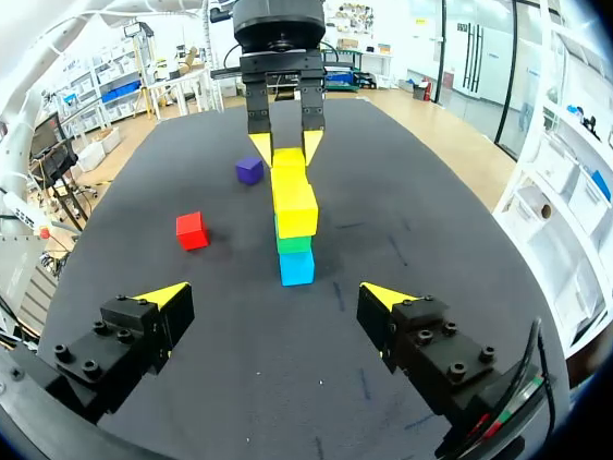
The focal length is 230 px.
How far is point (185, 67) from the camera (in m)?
1.788
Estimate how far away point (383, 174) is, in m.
0.349
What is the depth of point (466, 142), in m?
2.143
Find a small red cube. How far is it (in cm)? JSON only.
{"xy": [193, 235], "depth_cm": 24.1}
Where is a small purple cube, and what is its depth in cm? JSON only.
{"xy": [248, 169], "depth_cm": 32.4}
